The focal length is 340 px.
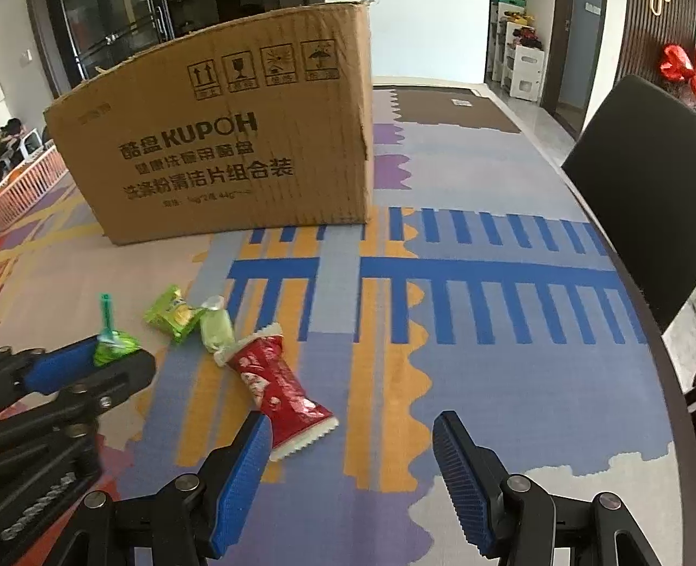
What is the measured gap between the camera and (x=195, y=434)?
14.3 cm

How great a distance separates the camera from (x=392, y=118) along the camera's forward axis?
37.9 centimetres

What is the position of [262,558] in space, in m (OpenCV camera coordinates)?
(-0.038, 0.115, 0.103)

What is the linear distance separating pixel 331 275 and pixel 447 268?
0.072 metres

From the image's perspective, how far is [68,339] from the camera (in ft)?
0.628

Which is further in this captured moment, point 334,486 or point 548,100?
point 548,100

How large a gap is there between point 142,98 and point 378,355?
0.206m

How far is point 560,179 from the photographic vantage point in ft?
0.901

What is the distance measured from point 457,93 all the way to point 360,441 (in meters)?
0.533

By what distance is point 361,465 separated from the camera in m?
0.131

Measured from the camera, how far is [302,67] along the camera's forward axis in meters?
0.146

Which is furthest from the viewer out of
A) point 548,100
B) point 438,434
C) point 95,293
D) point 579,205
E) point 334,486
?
point 548,100

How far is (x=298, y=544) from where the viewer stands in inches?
4.24

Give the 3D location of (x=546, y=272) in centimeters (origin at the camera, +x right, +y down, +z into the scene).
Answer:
(13.2, -1.1, 19.7)

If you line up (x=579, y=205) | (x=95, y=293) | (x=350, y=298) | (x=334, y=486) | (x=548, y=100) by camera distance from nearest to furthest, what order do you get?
(x=334, y=486) → (x=350, y=298) → (x=95, y=293) → (x=579, y=205) → (x=548, y=100)

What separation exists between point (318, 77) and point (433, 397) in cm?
17.1

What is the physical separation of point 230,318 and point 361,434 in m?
0.103

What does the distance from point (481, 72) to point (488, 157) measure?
1.134m

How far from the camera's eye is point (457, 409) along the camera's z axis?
0.471 ft

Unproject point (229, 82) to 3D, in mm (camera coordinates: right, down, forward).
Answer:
(-64, -111, 152)

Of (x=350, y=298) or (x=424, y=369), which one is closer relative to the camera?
(x=424, y=369)

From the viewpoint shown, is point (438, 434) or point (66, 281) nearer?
point (438, 434)

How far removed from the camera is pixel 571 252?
20.9 centimetres
